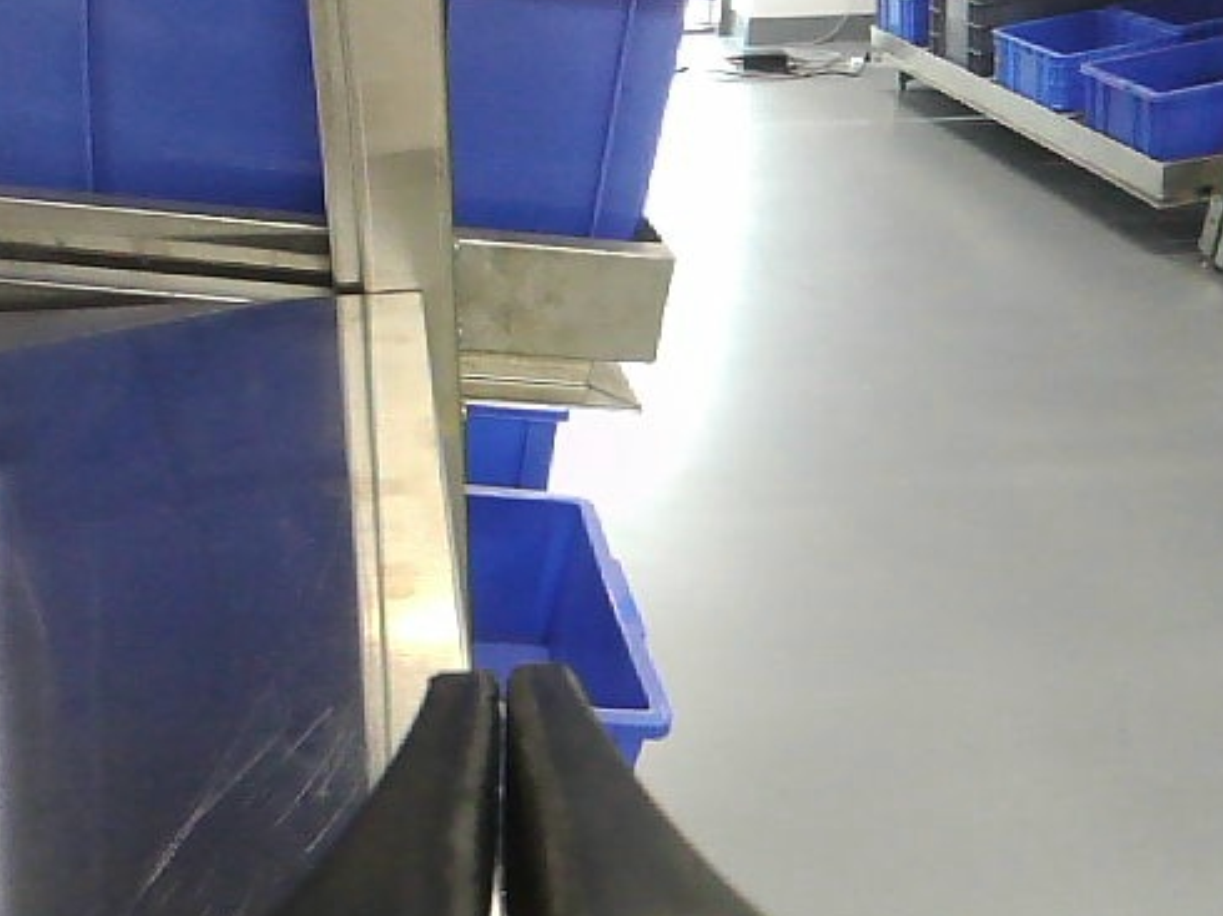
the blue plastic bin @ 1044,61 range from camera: 331.1 centimetres
